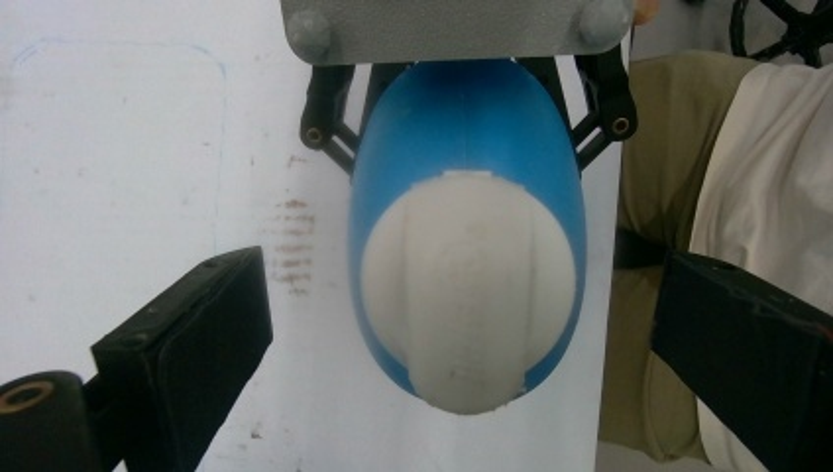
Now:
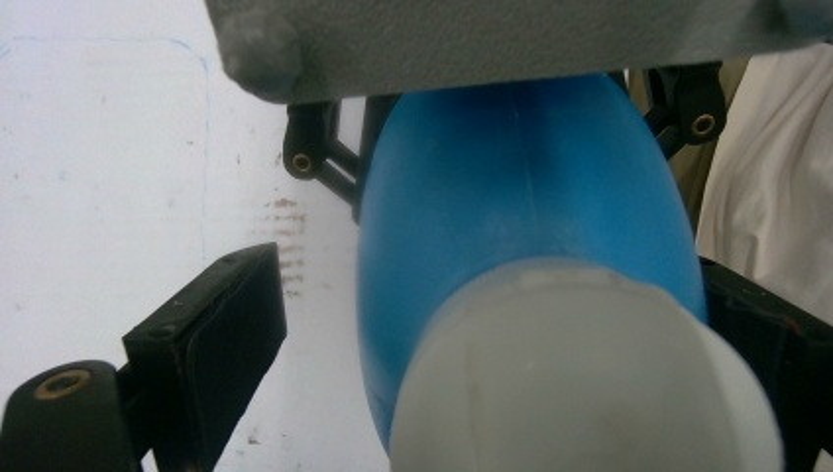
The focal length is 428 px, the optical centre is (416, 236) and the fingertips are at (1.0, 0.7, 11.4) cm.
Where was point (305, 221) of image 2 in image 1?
[314, 221]
